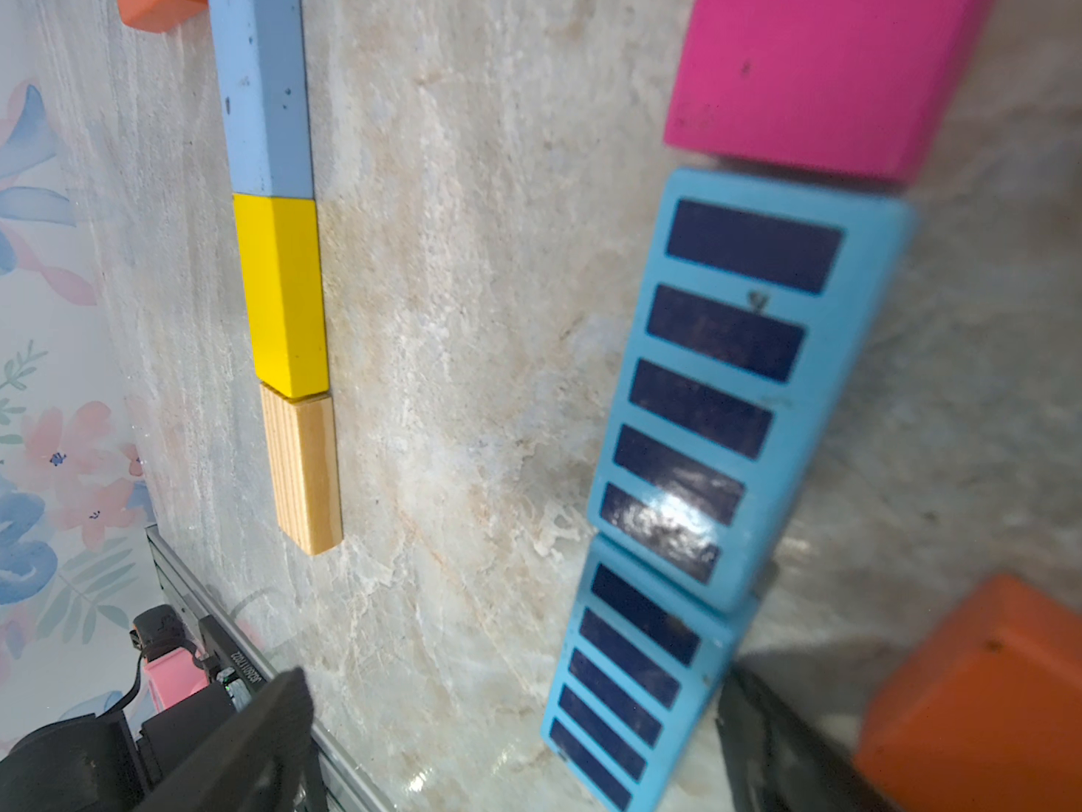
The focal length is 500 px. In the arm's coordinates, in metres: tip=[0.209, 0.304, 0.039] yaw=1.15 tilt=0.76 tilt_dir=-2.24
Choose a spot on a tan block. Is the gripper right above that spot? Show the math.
Tan block: pixel (300, 437)
Going straight down, the gripper lands at: (572, 659)
Gap right in the image: about -0.120 m
Gap up in the image: about 0.019 m
Image right, in the arm's axes = (cos(yaw), sin(yaw)) = (cos(1.15), sin(1.15)) = (0.408, 0.913)
Image up, in the arm's axes = (-sin(yaw), cos(yaw)) = (-0.913, 0.408)
Move = gap right * image right + gap up * image up = -0.120 * (0.408, 0.913) + 0.019 * (-0.913, 0.408) = (-0.066, -0.102) m
Target = tip + move = (0.209, 0.304) + (-0.066, -0.102) = (0.143, 0.202) m
Length of the move = sqrt((-0.066)^2 + (-0.102)^2) = 0.121 m
Lined up (within 0.02 m)? 0.121 >= 0.02, so no
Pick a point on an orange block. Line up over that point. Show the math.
Orange block: pixel (1044, 745)
Going straight down, the gripper lands at: (572, 659)
Gap right in the image: about 0.065 m
Gap up in the image: about 0.027 m (as if seen from straight overhead; perspective puts the point's pixel below the landing spot)
Image right, in the arm's axes = (cos(yaw), sin(yaw)) = (cos(1.15), sin(1.15)) = (0.408, 0.913)
Image up, in the arm's axes = (-sin(yaw), cos(yaw)) = (-0.913, 0.408)
Move = gap right * image right + gap up * image up = 0.065 * (0.408, 0.913) + 0.027 * (-0.913, 0.408) = (0.002, 0.070) m
Target = tip + move = (0.209, 0.304) + (0.002, 0.070) = (0.211, 0.374) m
Length of the move = sqrt(0.002^2 + 0.070^2) = 0.070 m
Lined up before moving (within 0.02 m)? 0.070 >= 0.02, so no
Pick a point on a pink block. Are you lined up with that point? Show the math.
Pink block: pixel (823, 61)
Going straight down, the gripper lands at: (572, 659)
Gap right in the image: about 0.033 m
Gap up in the image: about 0.096 m
Image right, in the arm's axes = (cos(yaw), sin(yaw)) = (cos(1.15), sin(1.15)) = (0.408, 0.913)
Image up, in the arm's axes = (-sin(yaw), cos(yaw)) = (-0.913, 0.408)
Move = gap right * image right + gap up * image up = 0.033 * (0.408, 0.913) + 0.096 * (-0.913, 0.408) = (-0.074, 0.069) m
Target = tip + move = (0.209, 0.304) + (-0.074, 0.069) = (0.135, 0.373) m
Length of the move = sqrt((-0.074)^2 + 0.069^2) = 0.101 m
Lined up (within 0.02 m)? 0.101 >= 0.02, so no
